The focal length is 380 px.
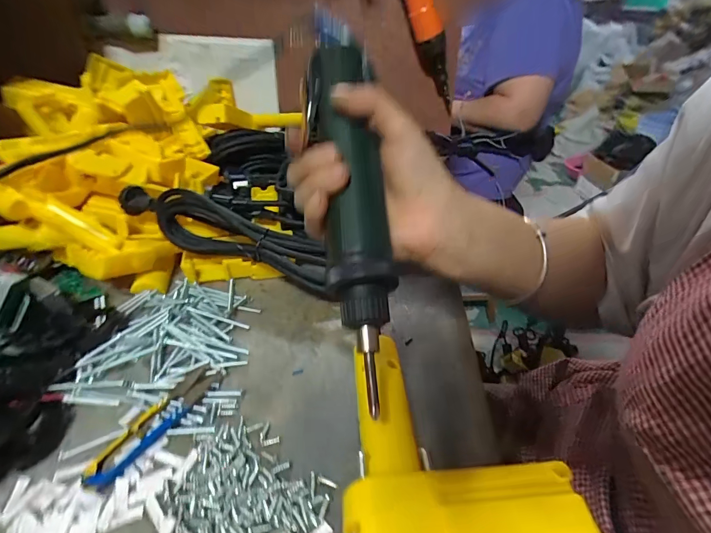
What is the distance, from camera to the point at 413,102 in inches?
27.41

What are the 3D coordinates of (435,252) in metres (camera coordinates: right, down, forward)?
(0.052, -0.009, 0.246)

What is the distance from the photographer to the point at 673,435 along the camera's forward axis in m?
0.192

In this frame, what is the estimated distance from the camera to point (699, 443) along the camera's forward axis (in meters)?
0.181

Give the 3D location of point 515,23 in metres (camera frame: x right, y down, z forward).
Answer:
(0.411, -0.627, 0.968)

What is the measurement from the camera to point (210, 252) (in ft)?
1.292

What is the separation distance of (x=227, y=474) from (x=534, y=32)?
122.4 centimetres

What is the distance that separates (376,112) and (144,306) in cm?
29.2

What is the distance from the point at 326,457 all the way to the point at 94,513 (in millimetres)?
139

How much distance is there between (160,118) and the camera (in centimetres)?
50.8

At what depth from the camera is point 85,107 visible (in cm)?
48.1

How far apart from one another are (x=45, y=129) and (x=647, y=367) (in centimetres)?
60.9

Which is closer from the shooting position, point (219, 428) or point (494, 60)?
point (219, 428)

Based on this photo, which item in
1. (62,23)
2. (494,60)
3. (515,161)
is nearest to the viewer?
(62,23)

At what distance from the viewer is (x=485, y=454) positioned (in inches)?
9.73

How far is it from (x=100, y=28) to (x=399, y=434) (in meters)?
0.666

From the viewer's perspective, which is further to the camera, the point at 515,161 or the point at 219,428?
the point at 515,161

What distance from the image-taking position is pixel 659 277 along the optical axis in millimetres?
266

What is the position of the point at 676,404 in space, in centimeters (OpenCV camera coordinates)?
(16.4, 7.0, 19.2)

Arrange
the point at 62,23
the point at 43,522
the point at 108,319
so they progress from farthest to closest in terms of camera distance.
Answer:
the point at 62,23
the point at 108,319
the point at 43,522

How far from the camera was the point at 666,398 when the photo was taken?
196 millimetres

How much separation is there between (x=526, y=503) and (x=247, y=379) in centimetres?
20.9

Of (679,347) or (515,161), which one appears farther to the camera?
(515,161)
